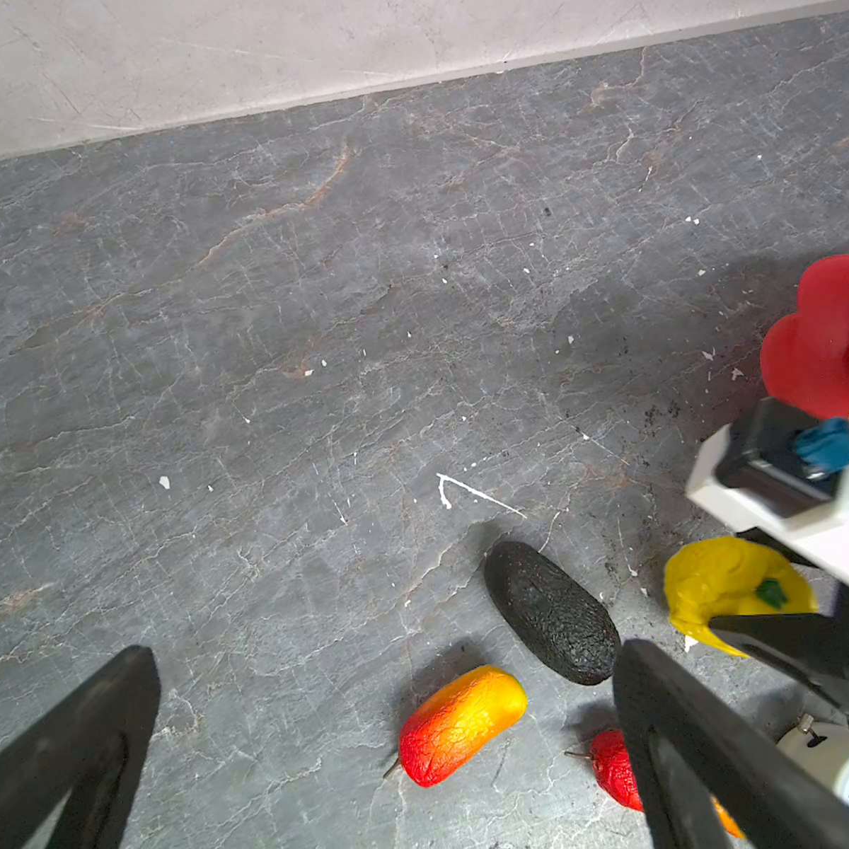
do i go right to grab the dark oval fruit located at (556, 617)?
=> yes
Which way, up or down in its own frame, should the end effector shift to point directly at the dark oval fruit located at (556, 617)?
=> down
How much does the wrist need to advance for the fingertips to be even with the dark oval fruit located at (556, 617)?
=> 13.8 cm
